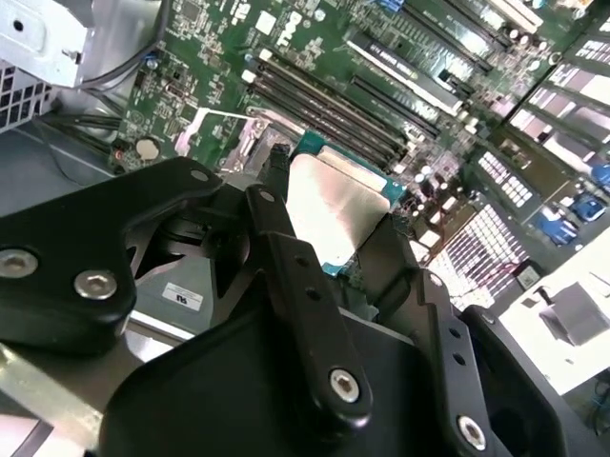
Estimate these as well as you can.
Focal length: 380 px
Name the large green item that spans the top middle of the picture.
A circuit board (motherboard)
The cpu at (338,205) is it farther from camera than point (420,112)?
No.
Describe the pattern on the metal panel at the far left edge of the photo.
A grid of ventilation holes
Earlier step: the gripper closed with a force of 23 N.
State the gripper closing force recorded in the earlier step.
The gripper closed with a force of 23 N.
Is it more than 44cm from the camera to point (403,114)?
No.
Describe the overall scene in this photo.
A black robotic gripper with metal screws reaches over the inside of an open computer. Its fingers are around a square chip with a silvery metal top, above a green circuit board with long dark slots. Metal casing with ventilation holes and some cables can be seen around the edges.
